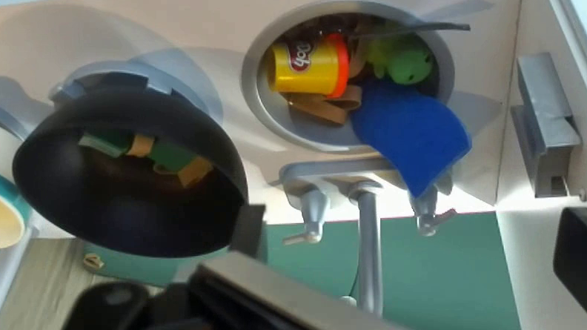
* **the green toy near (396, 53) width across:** 3.6cm
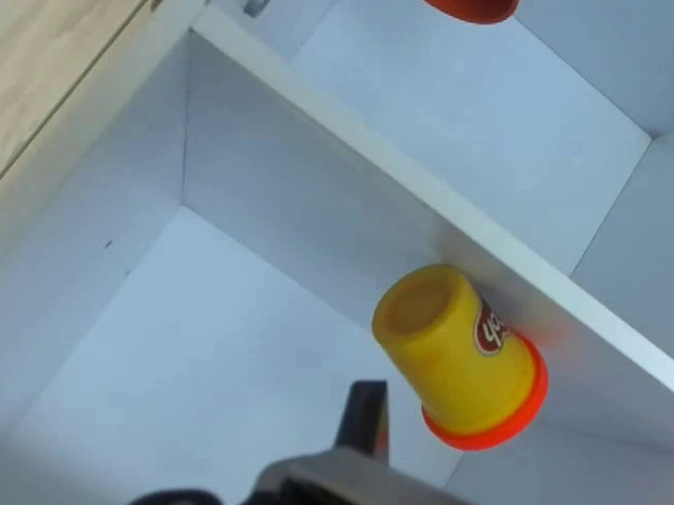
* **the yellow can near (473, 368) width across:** 4.0cm
